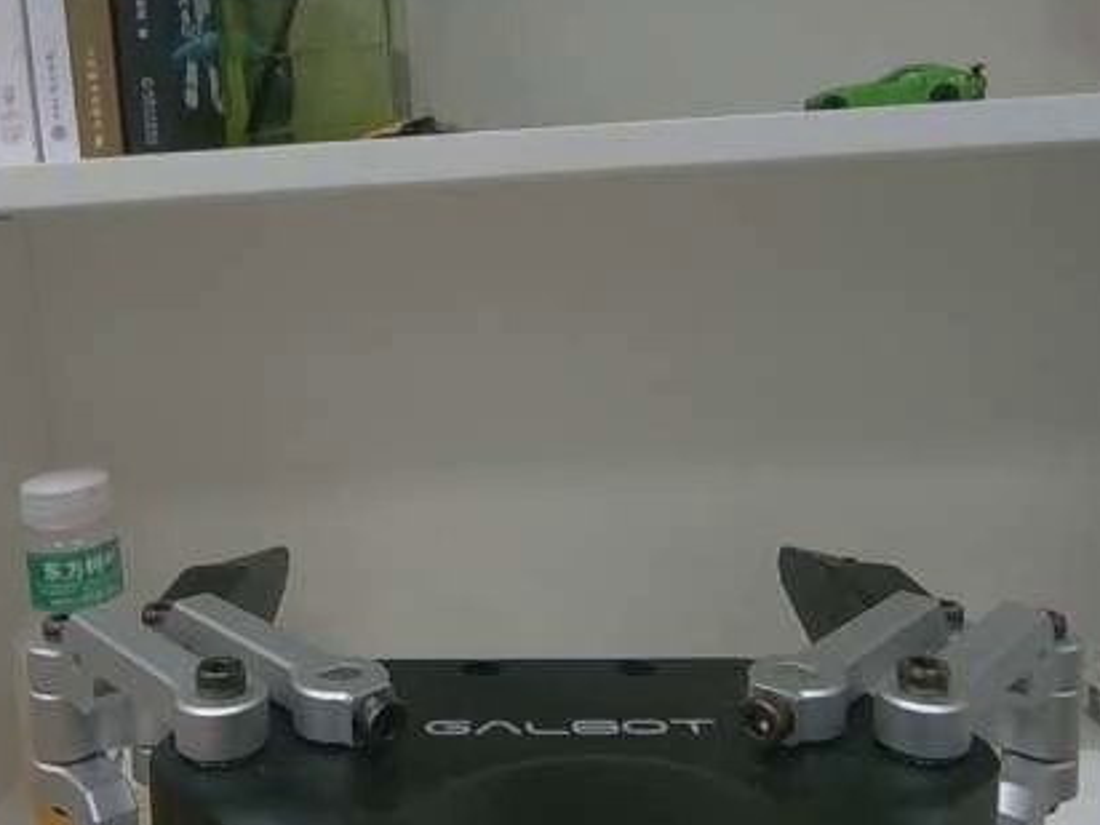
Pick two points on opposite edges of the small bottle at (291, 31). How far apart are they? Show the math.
Physical size ≈ 9.4 cm
Edge pixels: (219, 35), (403, 25)
Apparent size = √((403 - 219)² + (35 - 25)²) = 184 px
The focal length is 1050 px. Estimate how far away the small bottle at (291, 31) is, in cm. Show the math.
Distance = focal length × physical size / apparent size = 1050 × 9.4 / 184 = 53.6 cm
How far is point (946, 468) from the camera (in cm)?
66.9
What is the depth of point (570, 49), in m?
0.646
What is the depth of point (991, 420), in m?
0.664
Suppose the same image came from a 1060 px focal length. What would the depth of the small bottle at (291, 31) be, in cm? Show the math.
Distance = focal length × physical size / apparent size = 1060 × 9.4 / 184 = 54.2 cm
